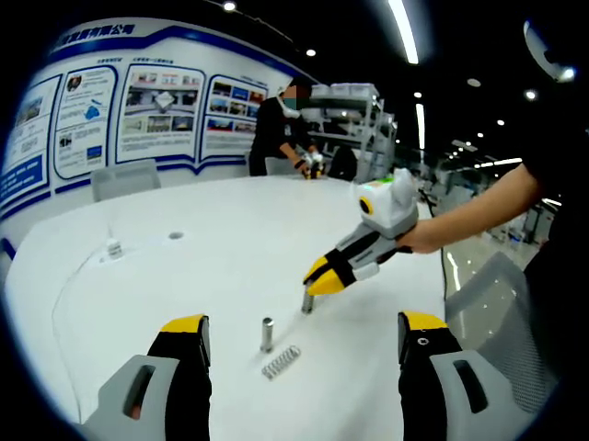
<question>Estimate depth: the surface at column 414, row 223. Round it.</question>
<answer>23 centimetres</answer>
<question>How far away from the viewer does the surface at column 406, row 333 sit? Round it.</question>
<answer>8 centimetres</answer>
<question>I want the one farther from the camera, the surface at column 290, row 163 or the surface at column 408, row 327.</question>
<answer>The surface at column 290, row 163</answer>
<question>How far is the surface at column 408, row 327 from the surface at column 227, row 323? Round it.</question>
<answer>23 centimetres</answer>
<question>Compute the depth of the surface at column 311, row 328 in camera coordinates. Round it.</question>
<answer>25 centimetres</answer>
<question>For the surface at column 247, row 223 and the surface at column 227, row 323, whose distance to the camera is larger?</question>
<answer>The surface at column 247, row 223</answer>
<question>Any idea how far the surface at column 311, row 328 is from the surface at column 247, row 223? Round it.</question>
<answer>38 centimetres</answer>
